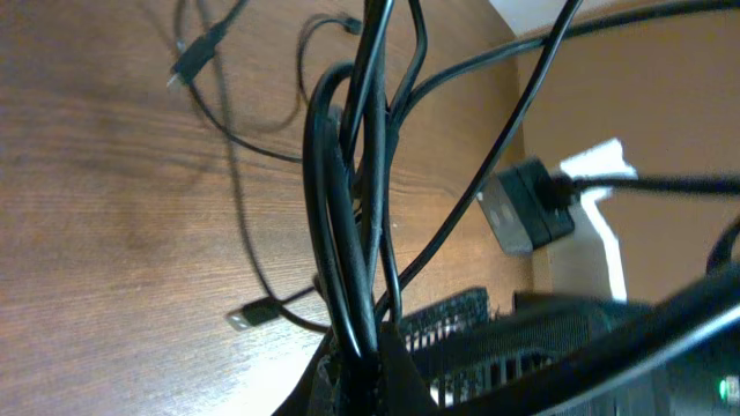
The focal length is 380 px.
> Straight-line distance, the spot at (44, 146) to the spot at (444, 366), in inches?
8.3 in.
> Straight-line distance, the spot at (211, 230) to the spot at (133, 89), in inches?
3.8 in.
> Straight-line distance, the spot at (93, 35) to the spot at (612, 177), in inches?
10.7 in.
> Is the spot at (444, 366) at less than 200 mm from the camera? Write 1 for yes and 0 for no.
1
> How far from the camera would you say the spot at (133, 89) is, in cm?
21.8 cm.
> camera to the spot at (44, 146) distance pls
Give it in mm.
184 mm.
